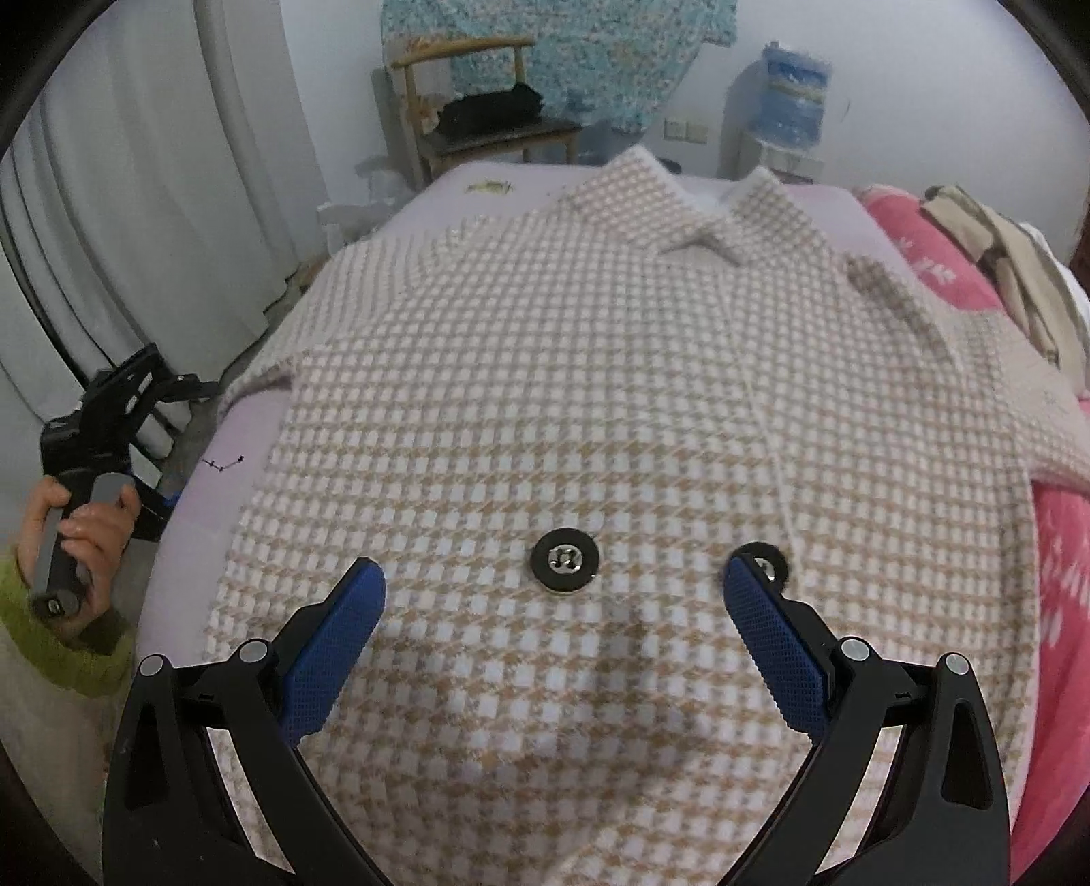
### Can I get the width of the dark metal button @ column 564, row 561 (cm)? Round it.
Approx. 3 cm

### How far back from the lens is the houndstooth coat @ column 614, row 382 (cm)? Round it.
Approx. 21 cm

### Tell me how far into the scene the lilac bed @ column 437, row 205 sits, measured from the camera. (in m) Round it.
Approx. 0.41 m

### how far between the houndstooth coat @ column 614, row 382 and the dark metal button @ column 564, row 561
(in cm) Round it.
Approx. 10 cm

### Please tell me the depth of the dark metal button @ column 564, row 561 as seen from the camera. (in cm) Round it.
Approx. 16 cm

